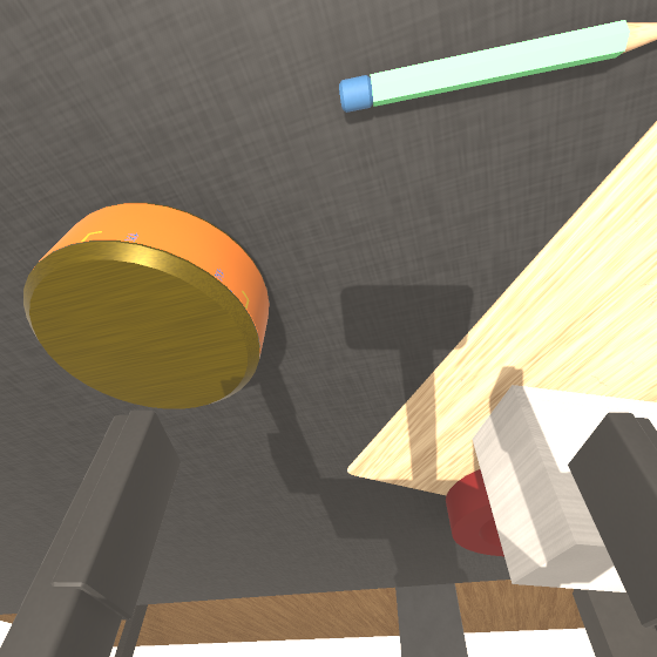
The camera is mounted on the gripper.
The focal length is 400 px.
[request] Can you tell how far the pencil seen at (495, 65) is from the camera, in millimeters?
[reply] 108 millimeters.
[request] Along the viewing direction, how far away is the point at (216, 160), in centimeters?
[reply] 13.5 centimeters.
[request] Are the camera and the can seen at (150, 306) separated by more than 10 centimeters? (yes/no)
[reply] Yes.
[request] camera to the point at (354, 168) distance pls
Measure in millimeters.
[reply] 136 millimeters.
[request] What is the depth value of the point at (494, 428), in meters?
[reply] 0.223 meters.
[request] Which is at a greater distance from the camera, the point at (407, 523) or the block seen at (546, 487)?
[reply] The point at (407, 523).
